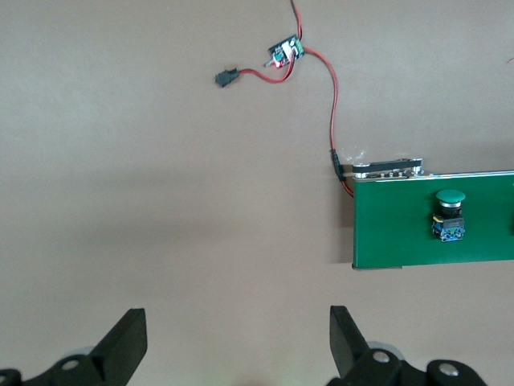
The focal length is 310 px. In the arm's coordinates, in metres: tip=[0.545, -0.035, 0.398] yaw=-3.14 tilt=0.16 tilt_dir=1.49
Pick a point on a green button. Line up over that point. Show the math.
Green button: at (446, 196)
Where the gripper would land: (256, 175)
Offset right in the picture: about 0.298 m
Offset up in the picture: about -0.023 m
Picture right, in the arm's axes = (cos(yaw), sin(yaw)) = (cos(-3.14), sin(-3.14)) = (-1.000, -0.002)
Picture up, in the arm's axes = (-sin(yaw), cos(yaw)) = (0.002, -1.000)
Move = offset right * picture right + offset up * picture up = 0.298 * (-1.000, -0.002) + (-0.023) * (0.002, -1.000) = (-0.298, 0.022) m
Target = tip + move = (0.545, -0.035) + (-0.298, 0.022) = (0.247, -0.013) m
Distance to move = sqrt((-0.298)^2 + 0.022^2) = 0.299 m
Lined up before the move (within 0.02 m)? 0.299 >= 0.02, so no
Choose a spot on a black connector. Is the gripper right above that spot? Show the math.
Black connector: at (223, 78)
Where the gripper would land: (256, 175)
Offset right in the picture: about -0.050 m
Offset up in the picture: about 0.163 m
Picture right, in the arm's axes = (cos(yaw), sin(yaw)) = (cos(-3.14), sin(-3.14)) = (-1.000, -0.002)
Picture up, in the arm's axes = (-sin(yaw), cos(yaw)) = (0.002, -1.000)
Move = offset right * picture right + offset up * picture up = -0.050 * (-1.000, -0.002) + 0.163 * (0.002, -1.000) = (0.050, -0.163) m
Target = tip + move = (0.545, -0.035) + (0.050, -0.163) = (0.595, -0.198) m
Distance to move = sqrt(0.050^2 + (-0.163)^2) = 0.170 m
Lined up (within 0.02 m)? 0.170 >= 0.02, so no
